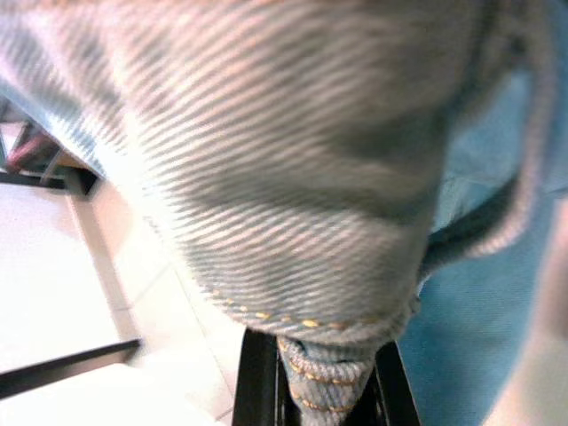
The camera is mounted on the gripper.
At what distance from the camera does the point at (212, 263) appear?
61 millimeters

Guess how far the point at (255, 45) is from the lens.
50 millimeters

how far the point at (202, 15) from the point at (223, 272)
39 millimeters

How far is the point at (212, 263) from the point at (300, 83)?
32 millimeters

Give an estimate of the distance between the point at (365, 369) and the point at (342, 270).
19 millimeters

Give me the depth of the point at (365, 369).
63 millimeters

